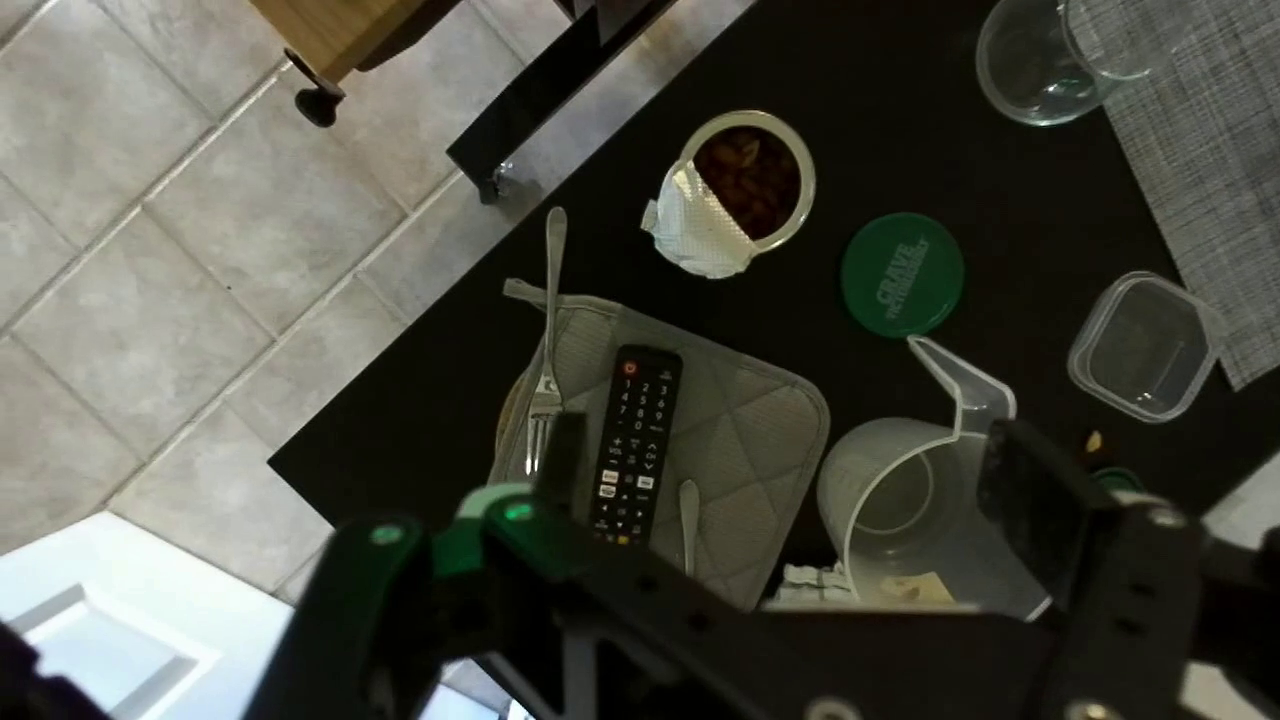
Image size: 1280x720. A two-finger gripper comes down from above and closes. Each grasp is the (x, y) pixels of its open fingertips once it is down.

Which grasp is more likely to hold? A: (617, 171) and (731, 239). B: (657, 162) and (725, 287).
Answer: B

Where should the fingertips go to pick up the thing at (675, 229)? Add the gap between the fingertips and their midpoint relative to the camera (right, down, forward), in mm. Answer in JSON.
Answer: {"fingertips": [[661, 171], [776, 255]], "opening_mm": 90, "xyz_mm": [48, -95, 465]}

